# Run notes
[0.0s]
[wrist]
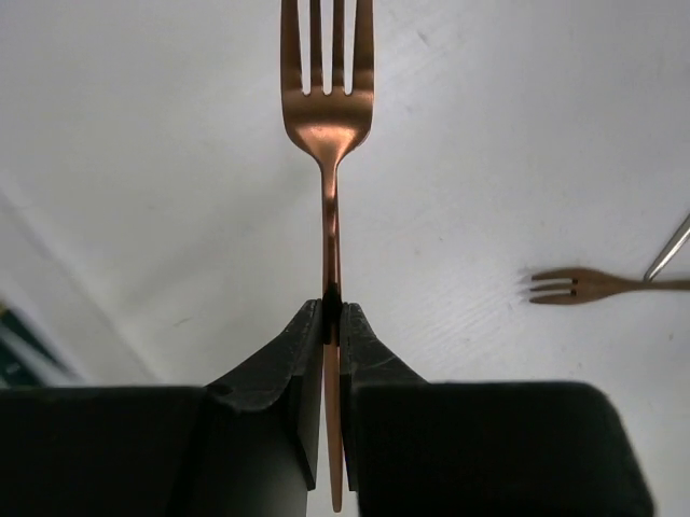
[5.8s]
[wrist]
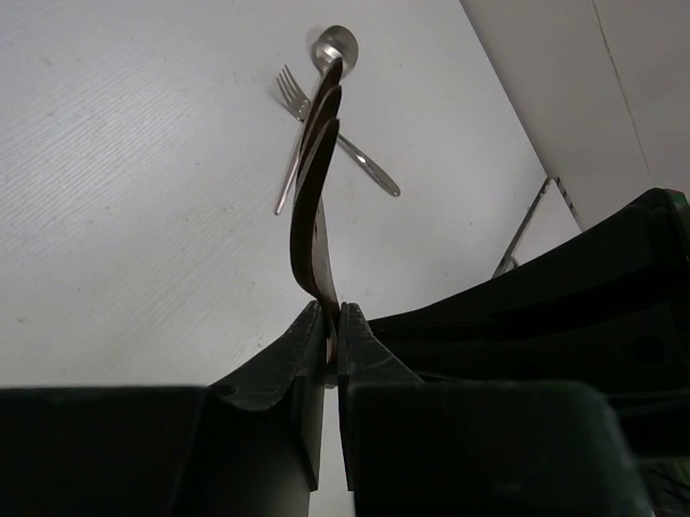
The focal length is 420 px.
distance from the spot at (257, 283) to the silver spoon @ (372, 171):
0.188 metres
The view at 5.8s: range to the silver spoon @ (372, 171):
0.477 metres
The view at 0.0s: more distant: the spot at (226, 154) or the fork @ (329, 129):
The spot at (226, 154)
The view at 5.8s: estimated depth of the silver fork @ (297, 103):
0.421 metres
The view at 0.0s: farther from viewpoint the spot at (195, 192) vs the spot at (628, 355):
The spot at (628, 355)
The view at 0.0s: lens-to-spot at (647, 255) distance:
0.266 metres
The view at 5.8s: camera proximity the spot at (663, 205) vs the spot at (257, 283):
The spot at (663, 205)
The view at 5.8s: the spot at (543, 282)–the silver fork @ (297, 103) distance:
0.351 metres
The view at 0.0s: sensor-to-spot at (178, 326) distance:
0.234 metres
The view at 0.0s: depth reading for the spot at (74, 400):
0.033 metres
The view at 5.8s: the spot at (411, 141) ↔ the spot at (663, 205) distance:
0.420 metres
